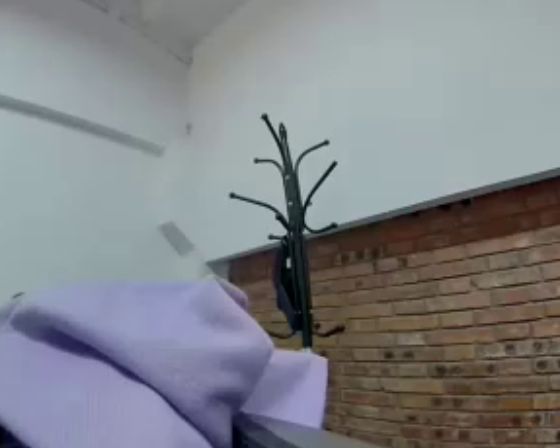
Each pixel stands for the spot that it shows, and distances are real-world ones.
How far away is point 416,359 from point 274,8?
1.943m

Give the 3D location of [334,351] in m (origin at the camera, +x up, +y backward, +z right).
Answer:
(-0.534, -1.210, 0.251)

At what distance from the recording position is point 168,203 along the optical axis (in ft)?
5.198

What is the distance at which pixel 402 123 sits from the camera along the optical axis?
1.090m

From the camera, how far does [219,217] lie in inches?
62.57

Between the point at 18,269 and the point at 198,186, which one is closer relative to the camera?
the point at 18,269

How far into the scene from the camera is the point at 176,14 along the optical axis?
182.0 cm

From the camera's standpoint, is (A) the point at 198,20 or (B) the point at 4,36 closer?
(B) the point at 4,36

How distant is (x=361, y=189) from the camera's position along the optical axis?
1149 millimetres

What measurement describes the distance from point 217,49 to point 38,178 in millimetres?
1460

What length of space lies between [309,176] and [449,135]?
0.560 m

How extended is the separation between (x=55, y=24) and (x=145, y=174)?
1101 millimetres

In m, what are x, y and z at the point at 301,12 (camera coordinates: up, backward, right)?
(1.146, -1.506, 0.166)

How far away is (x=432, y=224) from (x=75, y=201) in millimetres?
1546

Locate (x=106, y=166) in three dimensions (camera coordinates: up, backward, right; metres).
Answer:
(0.336, -1.387, -0.897)

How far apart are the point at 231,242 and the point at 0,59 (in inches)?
61.40

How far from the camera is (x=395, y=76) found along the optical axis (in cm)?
113.4

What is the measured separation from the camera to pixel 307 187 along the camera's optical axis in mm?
1295

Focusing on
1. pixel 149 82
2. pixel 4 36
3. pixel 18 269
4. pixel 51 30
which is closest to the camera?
pixel 18 269

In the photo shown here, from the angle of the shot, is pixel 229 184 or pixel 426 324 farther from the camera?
pixel 229 184

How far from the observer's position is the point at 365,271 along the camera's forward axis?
122.1cm

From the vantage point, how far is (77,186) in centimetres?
122.8

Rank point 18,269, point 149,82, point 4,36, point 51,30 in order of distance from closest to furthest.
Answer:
1. point 18,269
2. point 4,36
3. point 51,30
4. point 149,82
